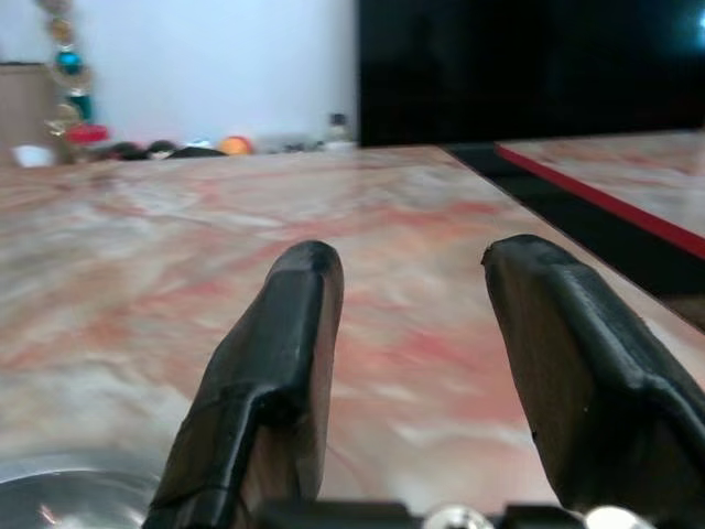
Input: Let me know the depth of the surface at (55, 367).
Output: 0.263 m
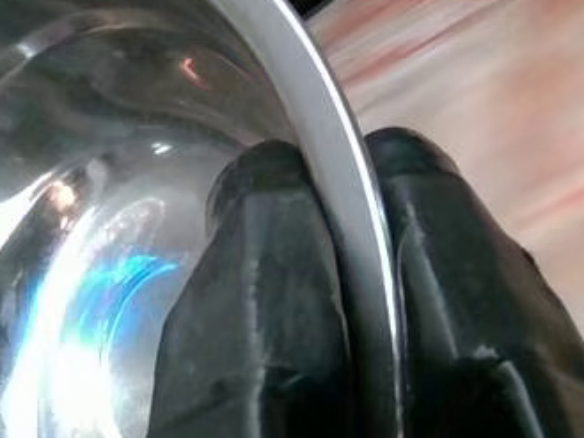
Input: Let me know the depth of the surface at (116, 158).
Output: 0.144 m
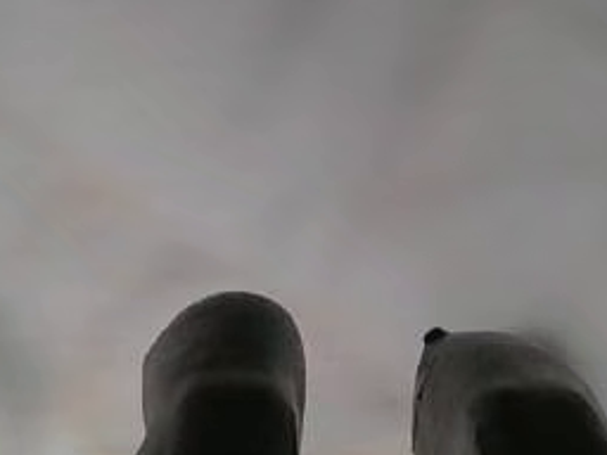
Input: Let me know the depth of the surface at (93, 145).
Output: 0.747 m
